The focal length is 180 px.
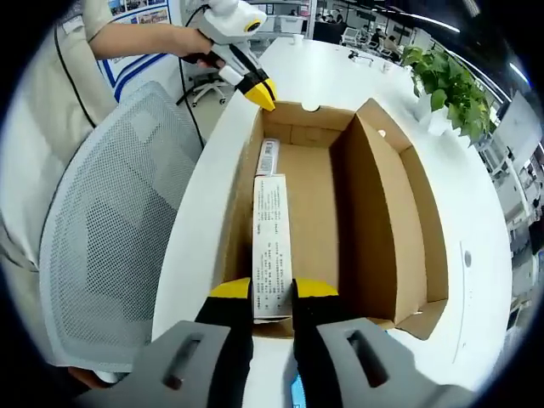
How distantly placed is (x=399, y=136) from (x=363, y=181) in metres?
0.16

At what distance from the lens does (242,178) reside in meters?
0.18

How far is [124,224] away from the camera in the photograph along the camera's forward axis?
7.48 inches

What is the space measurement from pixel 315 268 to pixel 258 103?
0.24 meters

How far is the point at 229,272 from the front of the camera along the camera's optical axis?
13.9 centimetres

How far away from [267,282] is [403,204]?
0.21 metres

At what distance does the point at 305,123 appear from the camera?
0.886 feet

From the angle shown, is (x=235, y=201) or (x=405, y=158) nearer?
(x=235, y=201)

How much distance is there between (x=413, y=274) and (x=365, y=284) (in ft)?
0.22

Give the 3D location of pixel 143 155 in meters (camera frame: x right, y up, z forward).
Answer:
(-0.199, 0.071, 0.217)

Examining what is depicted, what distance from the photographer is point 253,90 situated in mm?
213

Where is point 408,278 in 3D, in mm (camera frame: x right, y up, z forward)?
(147, -84, 139)

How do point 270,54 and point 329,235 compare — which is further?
point 270,54

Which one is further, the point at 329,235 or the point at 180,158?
the point at 180,158

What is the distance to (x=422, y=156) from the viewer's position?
33.2 cm

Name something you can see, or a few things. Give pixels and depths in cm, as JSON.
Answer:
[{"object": "white printed flat tube", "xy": [272, 255], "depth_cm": 11.9}]

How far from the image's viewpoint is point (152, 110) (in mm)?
215

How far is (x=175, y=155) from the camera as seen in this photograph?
27.4 centimetres
